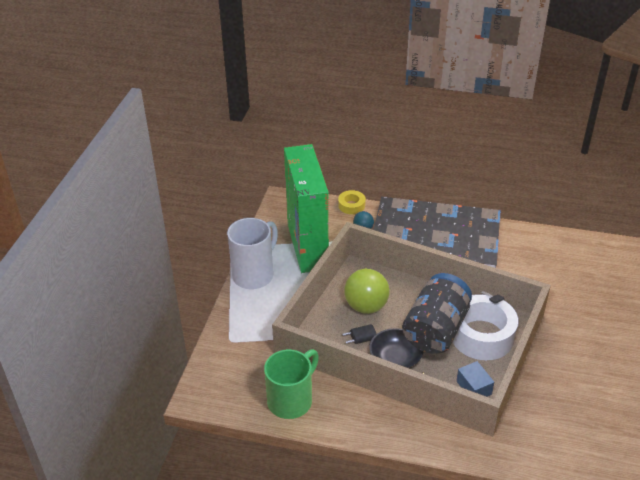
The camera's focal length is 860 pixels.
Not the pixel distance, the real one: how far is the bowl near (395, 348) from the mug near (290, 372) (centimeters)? roughly 20 cm
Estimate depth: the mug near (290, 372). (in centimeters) roughly 144 cm
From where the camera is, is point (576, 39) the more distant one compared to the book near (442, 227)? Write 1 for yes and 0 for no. 1
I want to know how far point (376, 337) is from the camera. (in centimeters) roughly 151 cm
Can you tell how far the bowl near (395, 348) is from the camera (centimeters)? roughly 151 cm
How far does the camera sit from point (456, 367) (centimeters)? roughly 148 cm
